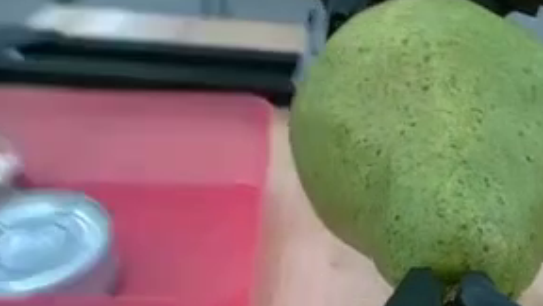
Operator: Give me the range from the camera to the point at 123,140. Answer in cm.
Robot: Approx. 45.3 cm.
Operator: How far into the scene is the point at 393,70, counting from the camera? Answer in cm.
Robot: Approx. 13.1 cm.
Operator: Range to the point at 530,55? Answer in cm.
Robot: Approx. 13.3 cm.
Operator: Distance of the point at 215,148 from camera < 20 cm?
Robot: No.
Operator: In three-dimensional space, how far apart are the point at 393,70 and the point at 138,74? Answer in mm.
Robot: Approx. 455 mm.
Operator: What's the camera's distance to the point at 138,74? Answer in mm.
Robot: Approx. 562 mm.
